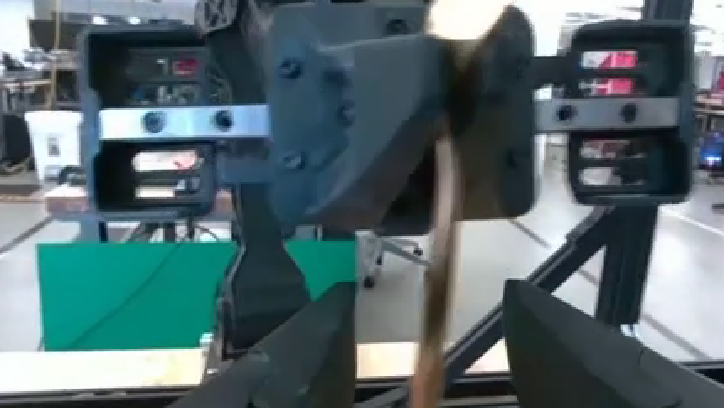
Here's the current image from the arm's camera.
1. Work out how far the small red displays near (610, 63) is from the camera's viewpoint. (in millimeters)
171
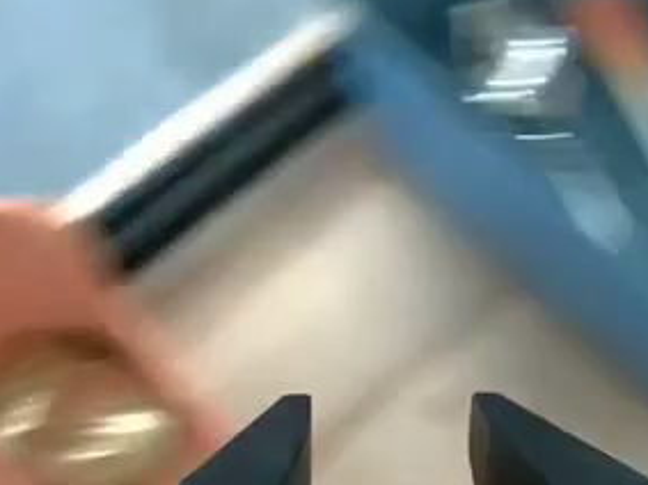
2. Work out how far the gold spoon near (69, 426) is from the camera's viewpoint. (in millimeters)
211
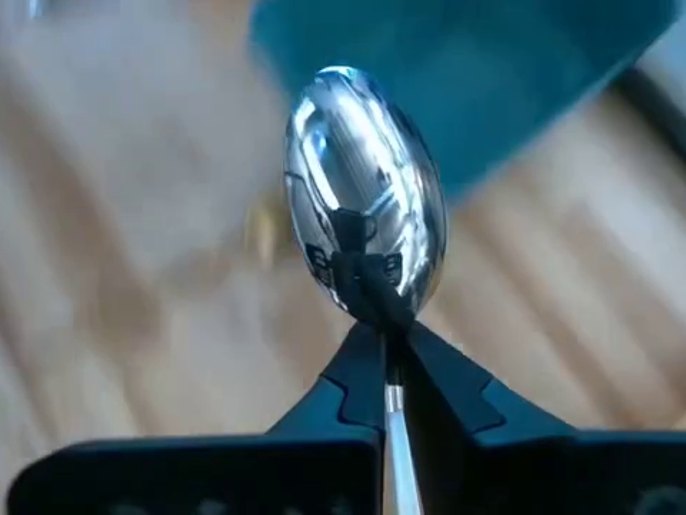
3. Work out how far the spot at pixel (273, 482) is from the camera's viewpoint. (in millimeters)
35
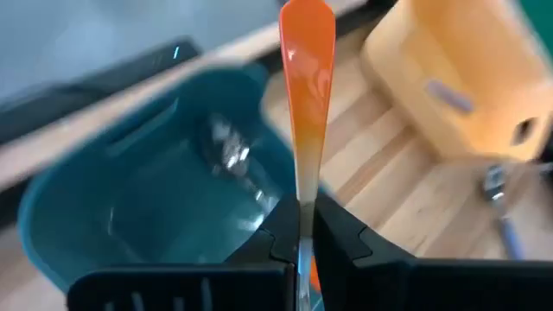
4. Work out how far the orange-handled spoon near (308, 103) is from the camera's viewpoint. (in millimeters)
97
